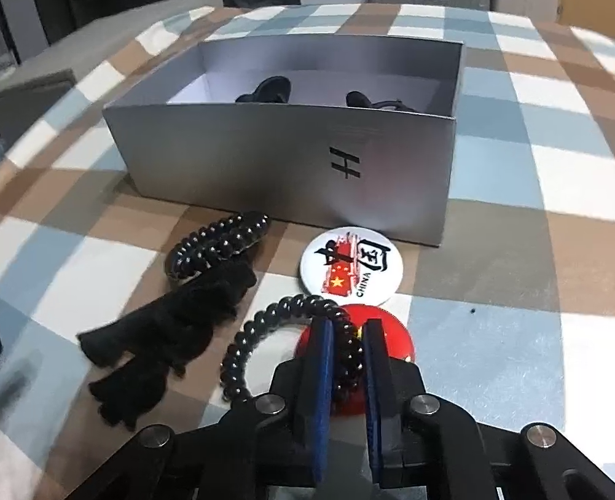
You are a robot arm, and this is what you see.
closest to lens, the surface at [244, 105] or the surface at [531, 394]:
The surface at [531, 394]
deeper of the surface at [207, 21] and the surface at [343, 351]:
The surface at [207, 21]
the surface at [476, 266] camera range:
15.1 cm
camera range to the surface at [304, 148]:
14.8 cm
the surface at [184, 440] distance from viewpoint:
7.2 cm
